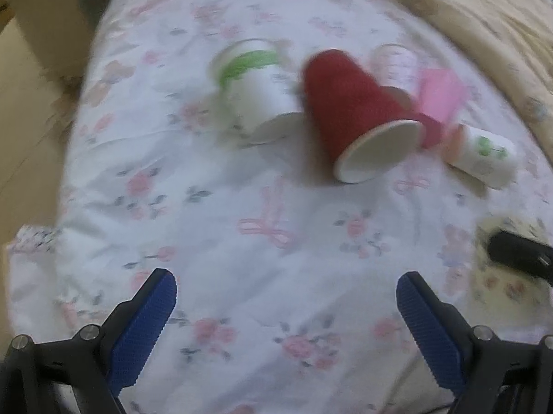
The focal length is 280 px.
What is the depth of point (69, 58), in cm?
58.1
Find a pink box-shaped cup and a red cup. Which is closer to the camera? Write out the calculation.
Pink box-shaped cup: pixel (441, 97), depth ≈ 27.9 cm
Red cup: pixel (367, 132), depth ≈ 20.5 cm
Depths: 20.5 < 27.9
Closer to the camera: red cup
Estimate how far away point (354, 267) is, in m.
0.24
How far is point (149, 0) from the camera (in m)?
0.30
